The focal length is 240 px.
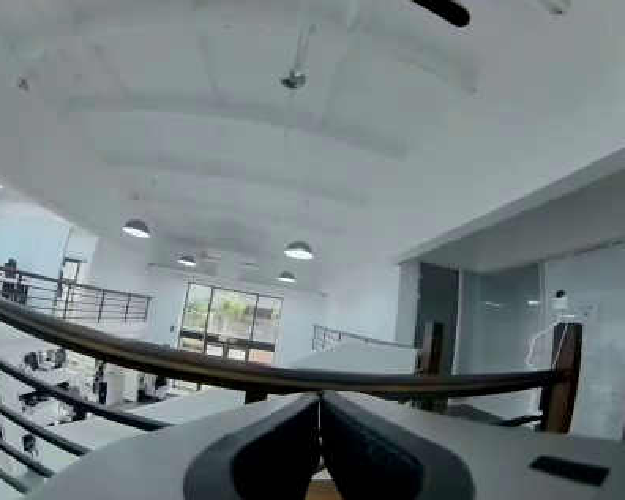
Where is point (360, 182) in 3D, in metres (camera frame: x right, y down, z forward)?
(0.836, -1.204, 4.114)

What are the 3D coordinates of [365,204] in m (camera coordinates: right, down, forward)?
(1.024, -0.907, 4.590)

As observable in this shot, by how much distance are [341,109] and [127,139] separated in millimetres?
3477

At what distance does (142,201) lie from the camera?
474.6cm

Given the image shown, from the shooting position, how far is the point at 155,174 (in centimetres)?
409.8

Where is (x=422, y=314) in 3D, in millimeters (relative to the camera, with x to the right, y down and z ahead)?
(1692, 969, 3355)

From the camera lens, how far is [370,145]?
3.251 metres

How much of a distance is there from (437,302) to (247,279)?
14.657 feet

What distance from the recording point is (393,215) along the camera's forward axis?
344.8 centimetres

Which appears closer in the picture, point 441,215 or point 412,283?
point 441,215

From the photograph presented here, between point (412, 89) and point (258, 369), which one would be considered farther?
point (412, 89)

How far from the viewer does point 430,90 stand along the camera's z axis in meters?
2.278

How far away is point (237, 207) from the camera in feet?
16.945

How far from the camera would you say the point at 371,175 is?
153.76 inches

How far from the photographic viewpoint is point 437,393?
636 millimetres

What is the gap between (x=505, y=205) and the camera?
1.578 metres

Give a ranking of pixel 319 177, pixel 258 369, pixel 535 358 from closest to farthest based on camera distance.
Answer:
pixel 258 369
pixel 535 358
pixel 319 177

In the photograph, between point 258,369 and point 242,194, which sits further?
point 242,194

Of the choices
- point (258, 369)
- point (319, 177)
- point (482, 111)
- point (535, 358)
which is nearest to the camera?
point (258, 369)

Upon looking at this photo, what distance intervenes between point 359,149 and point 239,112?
173.2 centimetres

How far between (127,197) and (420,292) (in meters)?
6.242

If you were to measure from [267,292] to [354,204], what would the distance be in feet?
10.179

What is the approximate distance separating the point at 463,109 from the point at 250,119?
2.542m
